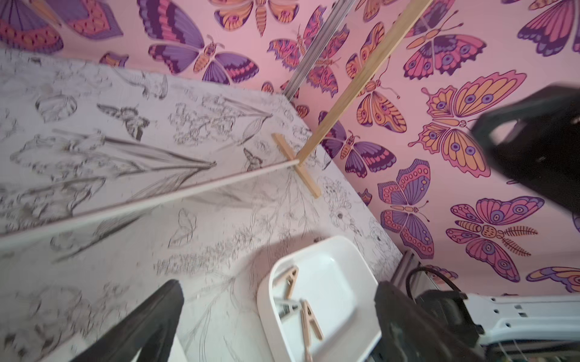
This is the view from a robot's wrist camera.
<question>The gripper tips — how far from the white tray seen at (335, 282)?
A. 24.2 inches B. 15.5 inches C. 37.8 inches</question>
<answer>B</answer>
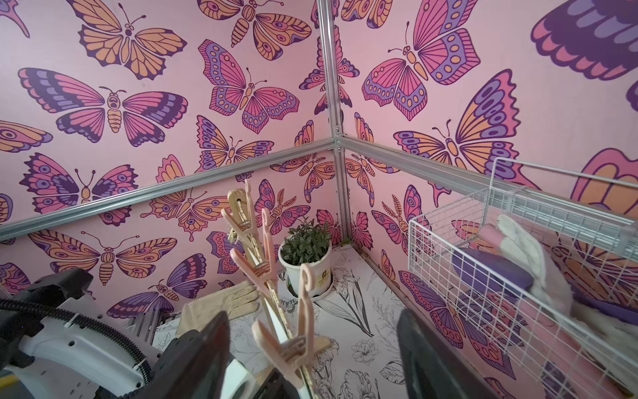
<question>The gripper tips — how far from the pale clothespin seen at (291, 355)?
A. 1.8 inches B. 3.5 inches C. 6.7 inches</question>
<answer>A</answer>
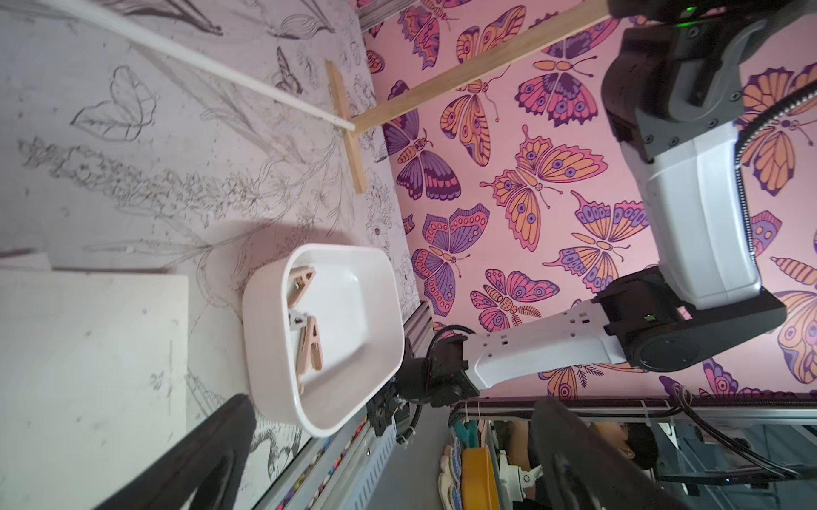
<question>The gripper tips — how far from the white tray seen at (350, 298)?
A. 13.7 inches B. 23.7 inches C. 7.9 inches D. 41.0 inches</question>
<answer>A</answer>
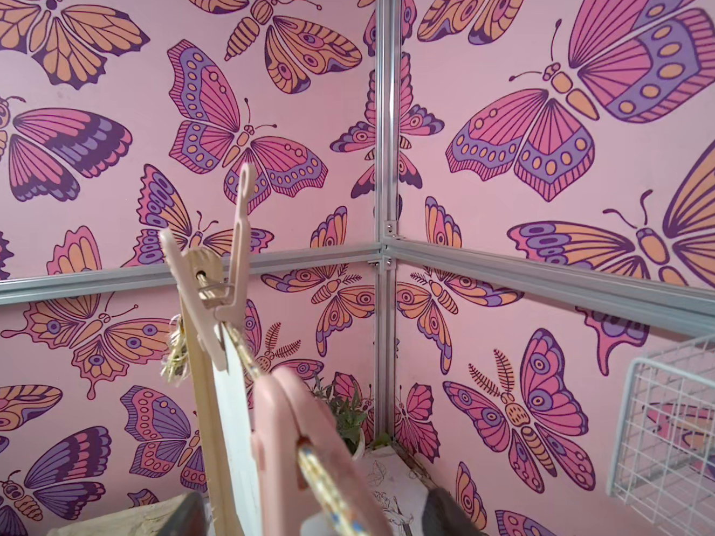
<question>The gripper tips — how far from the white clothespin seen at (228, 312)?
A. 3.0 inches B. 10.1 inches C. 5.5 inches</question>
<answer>A</answer>
